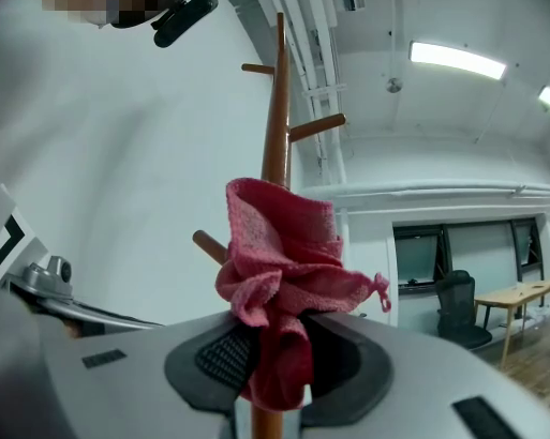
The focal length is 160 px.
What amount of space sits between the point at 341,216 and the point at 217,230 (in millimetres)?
1587

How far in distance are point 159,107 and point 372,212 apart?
6.997ft

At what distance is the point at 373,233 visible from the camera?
1.736 metres

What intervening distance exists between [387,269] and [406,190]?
0.894 m

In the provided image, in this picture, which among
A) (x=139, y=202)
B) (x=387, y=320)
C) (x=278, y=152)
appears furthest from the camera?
(x=387, y=320)

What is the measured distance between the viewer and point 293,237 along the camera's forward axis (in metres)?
0.100

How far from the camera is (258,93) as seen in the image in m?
0.945

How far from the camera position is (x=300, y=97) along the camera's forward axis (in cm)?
166.4

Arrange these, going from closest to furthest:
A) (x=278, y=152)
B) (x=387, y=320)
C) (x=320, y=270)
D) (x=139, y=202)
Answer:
(x=320, y=270) → (x=278, y=152) → (x=139, y=202) → (x=387, y=320)

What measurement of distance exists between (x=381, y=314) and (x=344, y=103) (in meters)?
2.577

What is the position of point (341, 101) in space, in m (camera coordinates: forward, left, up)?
(1.726, -0.827, 1.518)

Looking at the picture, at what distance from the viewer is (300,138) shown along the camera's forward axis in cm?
18.6

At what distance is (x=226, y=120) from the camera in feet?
2.003

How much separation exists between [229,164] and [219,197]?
0.163 meters

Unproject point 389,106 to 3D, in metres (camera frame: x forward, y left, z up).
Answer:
(1.619, -1.481, 1.513)

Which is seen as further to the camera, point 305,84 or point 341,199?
point 341,199

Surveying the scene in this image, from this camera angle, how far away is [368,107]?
1.723m

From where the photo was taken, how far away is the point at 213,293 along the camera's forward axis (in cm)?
47.5

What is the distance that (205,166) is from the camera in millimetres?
494

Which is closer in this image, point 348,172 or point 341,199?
point 341,199

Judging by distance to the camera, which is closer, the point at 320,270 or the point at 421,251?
the point at 320,270

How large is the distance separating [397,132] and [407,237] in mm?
1534

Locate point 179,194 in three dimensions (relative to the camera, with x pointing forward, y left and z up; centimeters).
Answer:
(39.6, 25.3, 6.9)
